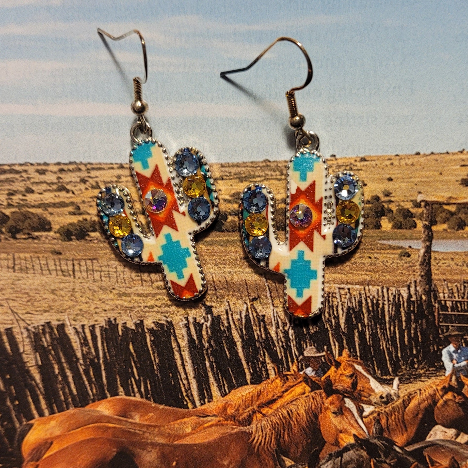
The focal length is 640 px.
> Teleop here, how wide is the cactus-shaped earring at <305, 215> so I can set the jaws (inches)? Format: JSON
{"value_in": 0.9}
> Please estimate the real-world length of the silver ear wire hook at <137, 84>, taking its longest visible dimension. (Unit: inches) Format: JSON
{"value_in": 0.8}
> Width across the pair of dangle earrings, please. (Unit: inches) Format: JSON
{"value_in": 2.1}
